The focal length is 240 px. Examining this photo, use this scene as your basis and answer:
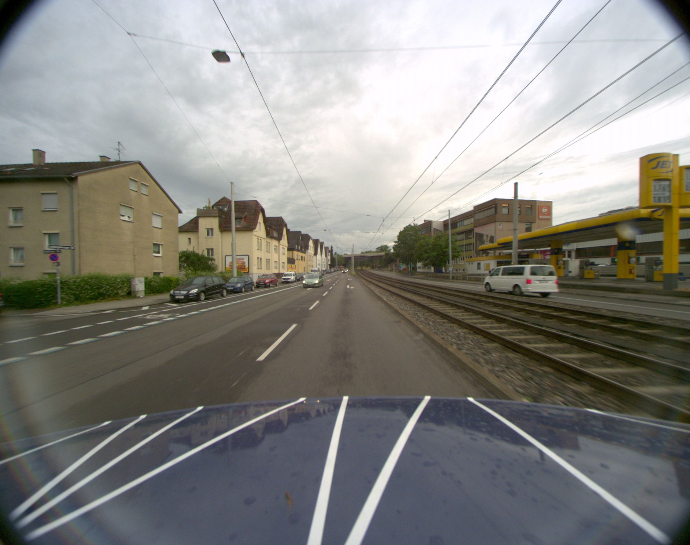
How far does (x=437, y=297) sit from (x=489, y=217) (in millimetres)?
48583

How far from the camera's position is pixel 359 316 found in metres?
9.21

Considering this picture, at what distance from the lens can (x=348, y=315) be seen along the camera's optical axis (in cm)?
939

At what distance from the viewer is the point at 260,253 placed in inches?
1594

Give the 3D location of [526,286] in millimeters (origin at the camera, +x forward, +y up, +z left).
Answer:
(14152, -639, -10517)

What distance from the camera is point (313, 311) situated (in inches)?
415

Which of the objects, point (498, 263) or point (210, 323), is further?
point (498, 263)

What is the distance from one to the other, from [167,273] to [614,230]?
41958 mm

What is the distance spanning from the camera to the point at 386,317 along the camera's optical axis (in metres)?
8.83

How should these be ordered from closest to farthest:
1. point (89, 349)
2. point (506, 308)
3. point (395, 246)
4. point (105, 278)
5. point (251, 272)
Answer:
1. point (89, 349)
2. point (506, 308)
3. point (105, 278)
4. point (251, 272)
5. point (395, 246)

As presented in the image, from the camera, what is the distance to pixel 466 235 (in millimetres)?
64664

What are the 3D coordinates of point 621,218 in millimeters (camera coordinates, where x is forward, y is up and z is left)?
(18248, 4236, -20728)

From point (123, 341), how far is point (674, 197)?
2700 cm

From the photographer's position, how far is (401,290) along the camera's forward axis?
21043mm

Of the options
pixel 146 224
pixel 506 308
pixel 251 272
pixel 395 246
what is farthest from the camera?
pixel 395 246

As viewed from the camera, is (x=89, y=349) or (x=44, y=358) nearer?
(x=44, y=358)

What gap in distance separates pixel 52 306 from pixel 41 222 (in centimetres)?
881

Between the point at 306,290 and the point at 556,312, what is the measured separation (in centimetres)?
1736

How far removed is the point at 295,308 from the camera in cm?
1164

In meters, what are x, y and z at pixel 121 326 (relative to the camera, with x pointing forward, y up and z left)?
(8.57, -1.82, 7.94)

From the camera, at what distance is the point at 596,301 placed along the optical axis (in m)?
13.5

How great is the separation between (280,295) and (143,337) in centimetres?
1173

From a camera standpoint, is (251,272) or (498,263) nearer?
(251,272)
